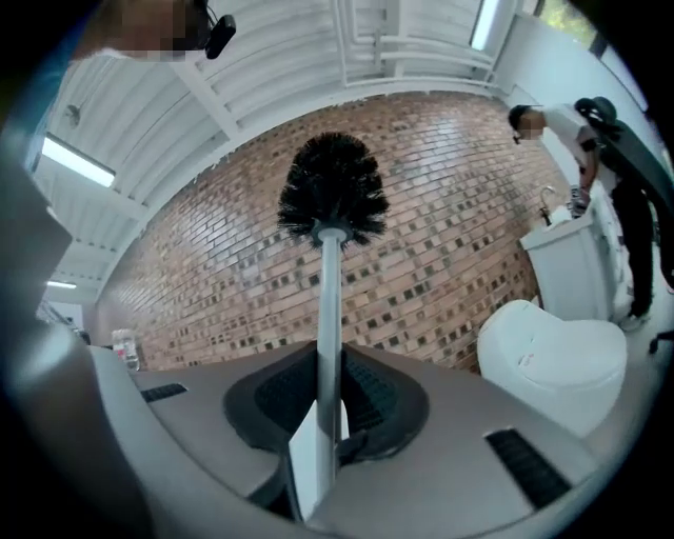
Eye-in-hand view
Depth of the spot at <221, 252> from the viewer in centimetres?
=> It's 92.1 centimetres away.
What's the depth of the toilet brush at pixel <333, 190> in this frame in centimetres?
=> Roughly 10.9 centimetres from the viewpoint.
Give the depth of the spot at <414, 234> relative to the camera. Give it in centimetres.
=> 78.4 centimetres from the camera.
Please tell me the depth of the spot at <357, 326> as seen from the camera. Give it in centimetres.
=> Around 74.1 centimetres.
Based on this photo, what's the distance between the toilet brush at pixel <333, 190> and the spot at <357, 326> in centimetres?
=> The distance is about 73.7 centimetres.
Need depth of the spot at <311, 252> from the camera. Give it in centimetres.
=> 83.8 centimetres from the camera.
